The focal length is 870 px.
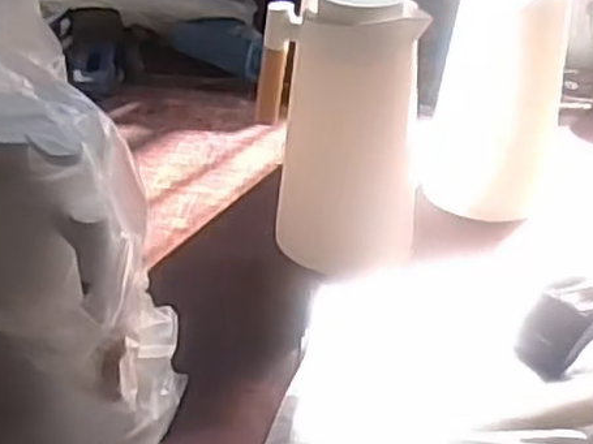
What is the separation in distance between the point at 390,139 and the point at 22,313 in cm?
39.2

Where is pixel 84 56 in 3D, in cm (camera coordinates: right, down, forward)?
(-28.2, -21.9, 115.7)

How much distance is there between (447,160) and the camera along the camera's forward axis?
0.902 metres

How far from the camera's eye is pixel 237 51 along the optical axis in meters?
1.102

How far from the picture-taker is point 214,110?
109.7cm

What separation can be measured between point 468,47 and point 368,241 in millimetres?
230

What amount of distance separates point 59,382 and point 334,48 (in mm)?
382

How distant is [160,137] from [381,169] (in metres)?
0.335

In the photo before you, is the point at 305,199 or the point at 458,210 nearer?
the point at 305,199

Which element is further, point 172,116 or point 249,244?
point 172,116

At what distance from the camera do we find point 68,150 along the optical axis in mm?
472

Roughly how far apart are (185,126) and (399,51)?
1.242ft

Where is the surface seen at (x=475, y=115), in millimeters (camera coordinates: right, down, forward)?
(181, -108, 885)

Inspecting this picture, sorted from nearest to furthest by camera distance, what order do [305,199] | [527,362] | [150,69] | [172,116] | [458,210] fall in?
[527,362]
[305,199]
[458,210]
[172,116]
[150,69]

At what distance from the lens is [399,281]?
2.649 ft

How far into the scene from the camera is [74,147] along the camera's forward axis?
1.548 ft

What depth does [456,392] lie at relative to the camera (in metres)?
0.675

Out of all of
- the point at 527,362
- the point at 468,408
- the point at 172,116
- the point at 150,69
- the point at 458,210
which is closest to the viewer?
the point at 468,408

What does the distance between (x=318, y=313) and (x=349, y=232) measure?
96mm

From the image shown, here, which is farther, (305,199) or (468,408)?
(305,199)

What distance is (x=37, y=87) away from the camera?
1.685 feet

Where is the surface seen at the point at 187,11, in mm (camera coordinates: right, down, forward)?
(-176, -339, 1404)

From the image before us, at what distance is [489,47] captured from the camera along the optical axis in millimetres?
869
